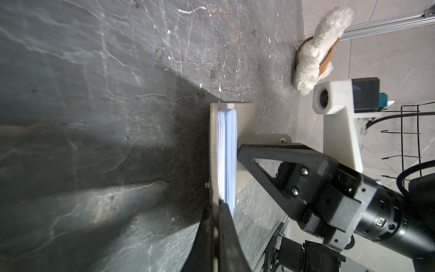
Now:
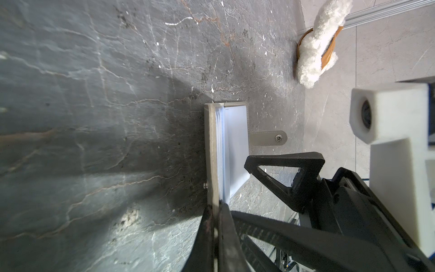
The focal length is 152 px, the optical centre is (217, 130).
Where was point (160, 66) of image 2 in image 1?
[169, 57]
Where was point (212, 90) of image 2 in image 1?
[219, 89]
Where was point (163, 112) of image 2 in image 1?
[170, 109]
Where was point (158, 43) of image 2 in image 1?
[169, 31]
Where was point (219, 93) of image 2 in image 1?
[225, 93]
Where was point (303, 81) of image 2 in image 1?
[300, 87]
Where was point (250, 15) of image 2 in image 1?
[260, 14]
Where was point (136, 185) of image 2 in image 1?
[135, 192]
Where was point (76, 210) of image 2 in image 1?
[63, 223]
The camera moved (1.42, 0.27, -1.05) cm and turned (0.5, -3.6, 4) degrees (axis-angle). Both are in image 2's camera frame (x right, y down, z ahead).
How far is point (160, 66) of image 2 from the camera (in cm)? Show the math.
In image 1: (169, 57)
Lens distortion: small, but non-square pixels can throw off triangulation
Depth by eye ≈ 11.0 cm
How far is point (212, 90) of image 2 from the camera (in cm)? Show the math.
In image 1: (219, 89)
Lens distortion: small
Without the rotation = (219, 89) rotated by (-0.5, 3.6, -4) degrees = (226, 90)
Disparity in x = 226 - 212 = 14 px
Pixels from centre = 226 - 217 = 9 px
Depth = (focal length × move right - pixels from centre × move ahead) / disparity = (152 × 1.42 - 9 × (-1.05)) / 14 = (215.84 - (-9.45)) / 14 = 225.29 / 14 = 16.1 cm
